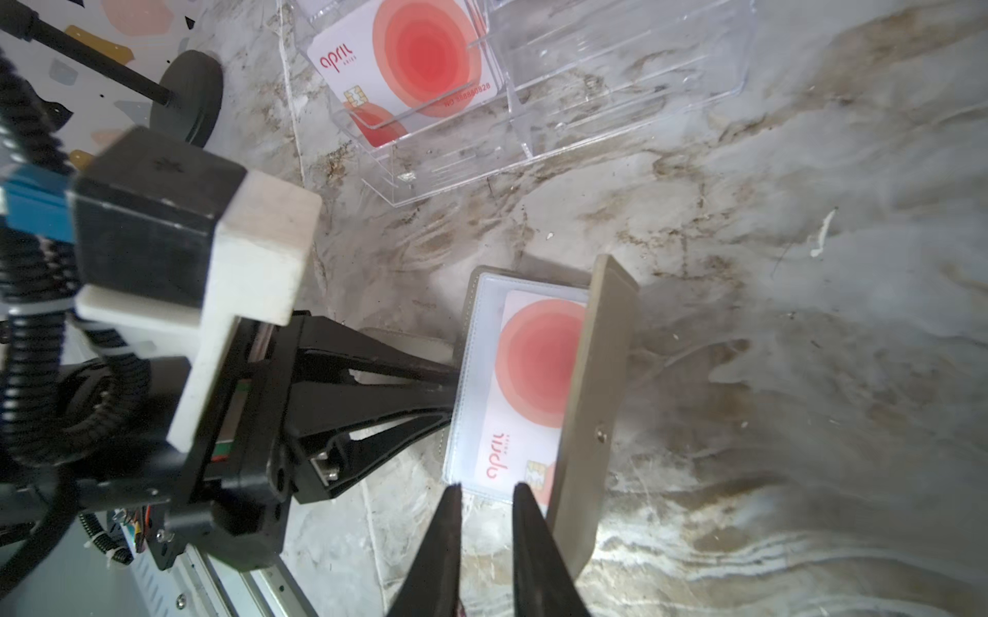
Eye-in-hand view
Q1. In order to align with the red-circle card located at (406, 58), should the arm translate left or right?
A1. left

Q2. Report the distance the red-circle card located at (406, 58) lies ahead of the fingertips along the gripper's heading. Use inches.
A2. 5.7

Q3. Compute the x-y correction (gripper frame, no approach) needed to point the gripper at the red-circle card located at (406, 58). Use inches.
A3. 1.7 to the left, 4.5 up

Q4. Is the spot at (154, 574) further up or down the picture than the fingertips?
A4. down

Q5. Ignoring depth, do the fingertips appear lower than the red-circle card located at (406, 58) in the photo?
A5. yes

